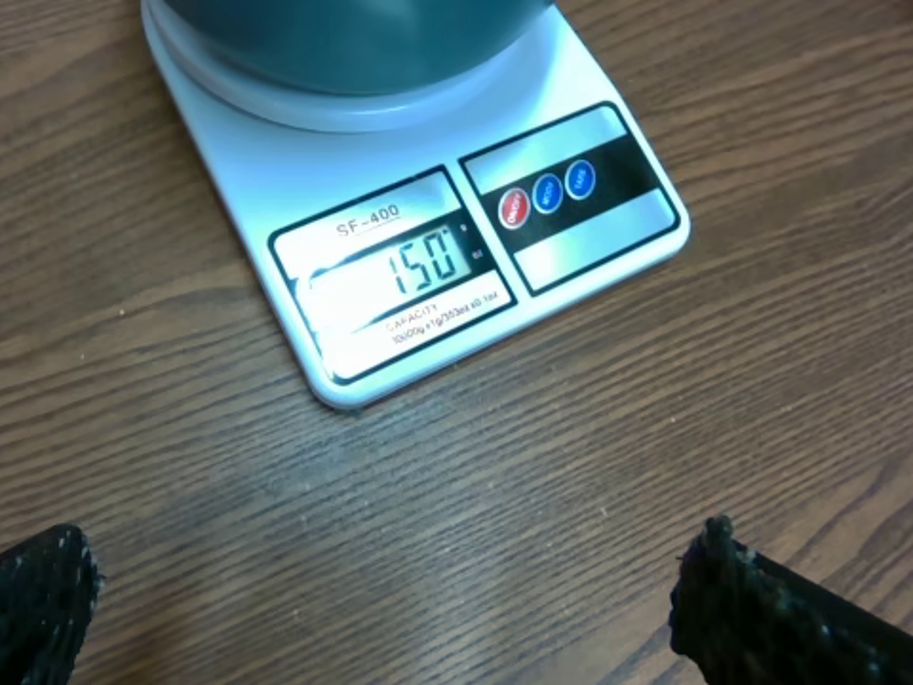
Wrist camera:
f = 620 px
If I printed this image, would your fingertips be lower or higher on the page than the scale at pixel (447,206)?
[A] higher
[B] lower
[B] lower

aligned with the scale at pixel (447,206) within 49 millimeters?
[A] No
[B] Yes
[B] Yes

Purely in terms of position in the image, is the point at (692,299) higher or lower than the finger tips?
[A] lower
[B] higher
[B] higher

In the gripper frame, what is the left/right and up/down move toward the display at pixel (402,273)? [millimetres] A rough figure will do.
2 millimeters right, 3 millimeters up

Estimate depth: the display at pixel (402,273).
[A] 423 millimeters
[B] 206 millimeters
[B] 206 millimeters

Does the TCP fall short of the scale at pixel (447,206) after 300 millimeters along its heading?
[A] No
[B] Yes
[A] No

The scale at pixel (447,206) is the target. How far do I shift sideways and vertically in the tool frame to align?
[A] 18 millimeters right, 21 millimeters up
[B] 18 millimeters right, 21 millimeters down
[A] 18 millimeters right, 21 millimeters up

